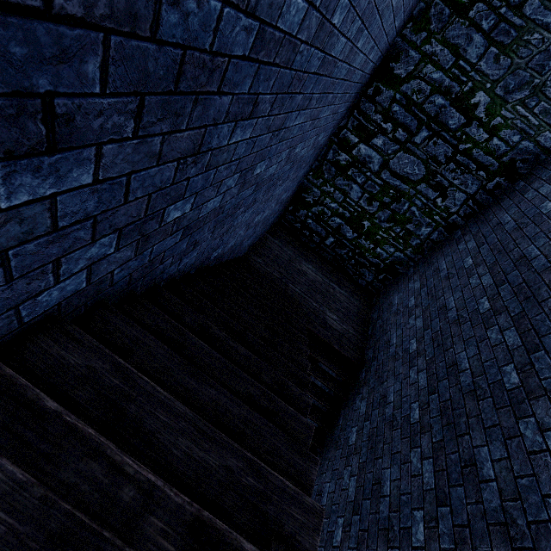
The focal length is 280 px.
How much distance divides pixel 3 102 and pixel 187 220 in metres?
1.63

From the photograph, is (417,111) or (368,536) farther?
(417,111)

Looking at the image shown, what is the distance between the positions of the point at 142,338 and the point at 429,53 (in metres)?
7.42

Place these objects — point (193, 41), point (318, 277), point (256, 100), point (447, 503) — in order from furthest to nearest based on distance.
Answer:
point (318, 277), point (447, 503), point (256, 100), point (193, 41)

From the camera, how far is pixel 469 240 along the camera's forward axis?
624 cm

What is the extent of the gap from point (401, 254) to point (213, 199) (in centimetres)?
686

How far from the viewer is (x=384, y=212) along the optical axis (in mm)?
7551

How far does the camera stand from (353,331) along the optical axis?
24.2 feet

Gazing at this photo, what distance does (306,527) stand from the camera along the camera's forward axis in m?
1.52

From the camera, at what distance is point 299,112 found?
3133 mm

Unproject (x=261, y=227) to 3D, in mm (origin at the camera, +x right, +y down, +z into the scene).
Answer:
(-345, -1161, 6695)

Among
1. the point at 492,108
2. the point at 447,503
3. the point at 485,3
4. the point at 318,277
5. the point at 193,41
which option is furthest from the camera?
the point at 318,277

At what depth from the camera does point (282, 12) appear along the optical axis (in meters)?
1.57

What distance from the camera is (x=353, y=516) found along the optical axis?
161 inches

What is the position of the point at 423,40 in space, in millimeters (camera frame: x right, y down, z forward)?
(2981, -4754, 5562)

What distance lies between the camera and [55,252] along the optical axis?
1251mm

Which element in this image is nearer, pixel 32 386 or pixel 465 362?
pixel 32 386

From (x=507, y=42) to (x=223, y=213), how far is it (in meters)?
6.48

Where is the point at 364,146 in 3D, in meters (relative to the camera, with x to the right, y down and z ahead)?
(2.24, -3.23, 6.92)

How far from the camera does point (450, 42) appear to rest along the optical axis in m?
5.44

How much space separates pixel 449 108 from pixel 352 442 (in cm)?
719

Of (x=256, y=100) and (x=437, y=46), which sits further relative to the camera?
(x=437, y=46)

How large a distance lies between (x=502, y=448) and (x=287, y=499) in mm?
2879
